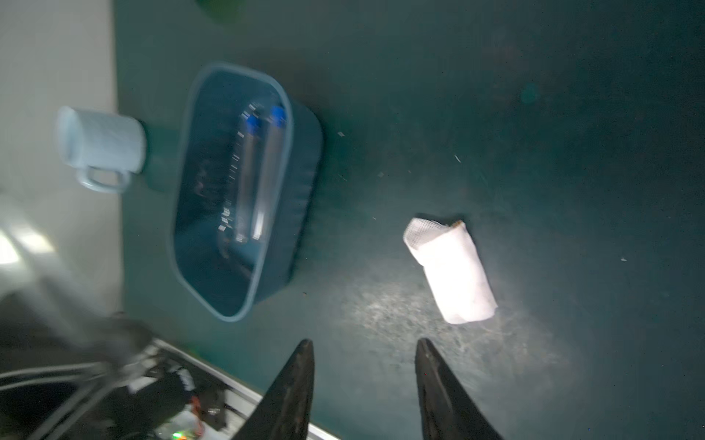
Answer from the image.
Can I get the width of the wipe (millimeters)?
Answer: 48 millimeters
